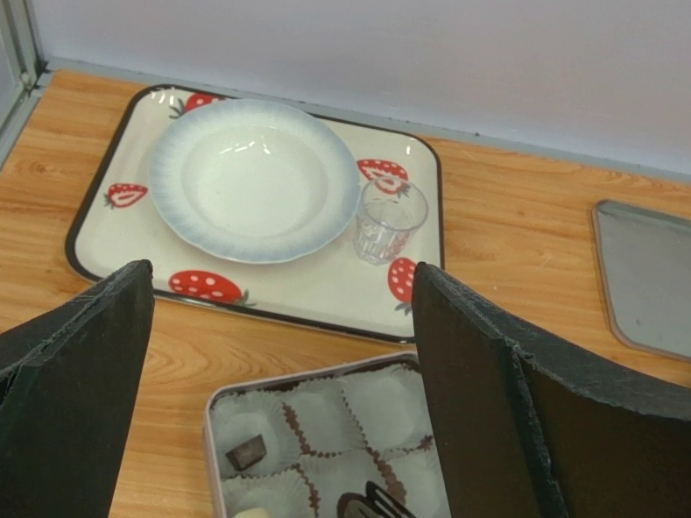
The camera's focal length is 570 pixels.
**Question:** To grab the strawberry-print tray at 111,243, do I steer left or right?
**Answer:** Left

**Question:** What is the remaining forward travel for the fingers to reach the white bowl at 253,180?
**Answer:** Around 0.318 m

**Question:** which way to nudge the arm for the white bowl at 253,180, left or right
**Answer:** Left

